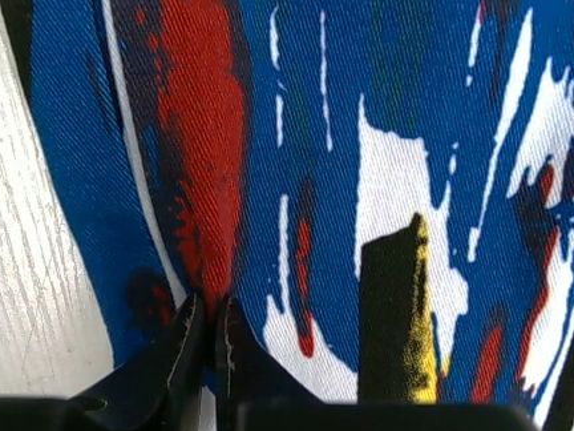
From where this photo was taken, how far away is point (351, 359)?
Roughly 6.0 inches from the viewpoint.
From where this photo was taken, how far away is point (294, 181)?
Roughly 5.4 inches from the viewpoint.
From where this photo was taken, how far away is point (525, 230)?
Roughly 5.9 inches from the viewpoint.
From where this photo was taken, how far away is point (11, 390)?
Roughly 5.4 inches from the viewpoint.
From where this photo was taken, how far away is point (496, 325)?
Roughly 6.1 inches from the viewpoint.
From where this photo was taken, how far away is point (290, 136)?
Roughly 5.3 inches from the viewpoint.
